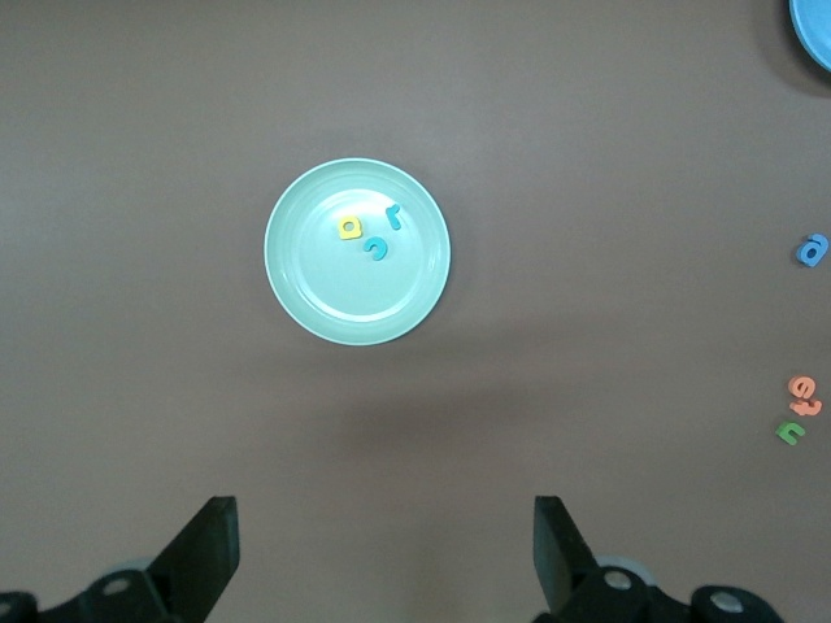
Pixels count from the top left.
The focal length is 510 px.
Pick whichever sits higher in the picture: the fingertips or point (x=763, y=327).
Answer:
Point (x=763, y=327).
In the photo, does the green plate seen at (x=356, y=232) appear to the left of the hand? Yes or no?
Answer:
Yes.
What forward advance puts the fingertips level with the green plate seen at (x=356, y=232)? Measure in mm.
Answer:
Approximately 387 millimetres.
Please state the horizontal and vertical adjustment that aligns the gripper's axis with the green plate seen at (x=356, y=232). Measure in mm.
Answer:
Left 58 millimetres, up 119 millimetres.
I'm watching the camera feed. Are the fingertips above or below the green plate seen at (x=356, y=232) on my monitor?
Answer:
Below.
